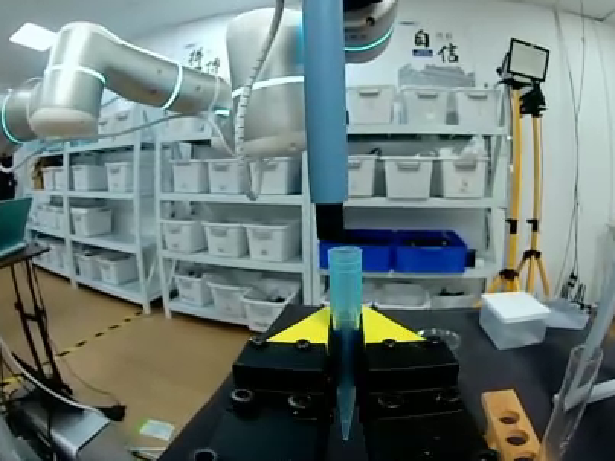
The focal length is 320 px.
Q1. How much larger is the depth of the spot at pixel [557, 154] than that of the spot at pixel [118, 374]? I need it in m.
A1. 0.39 meters.

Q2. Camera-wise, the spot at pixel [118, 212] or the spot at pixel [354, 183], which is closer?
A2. The spot at pixel [354, 183].

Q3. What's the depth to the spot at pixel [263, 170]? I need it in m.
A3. 1.99 meters.

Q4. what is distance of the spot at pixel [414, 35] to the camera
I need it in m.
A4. 2.06 meters.

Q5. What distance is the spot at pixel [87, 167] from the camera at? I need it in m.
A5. 2.43 meters.

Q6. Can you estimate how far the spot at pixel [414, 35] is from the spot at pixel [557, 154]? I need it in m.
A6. 1.48 meters.

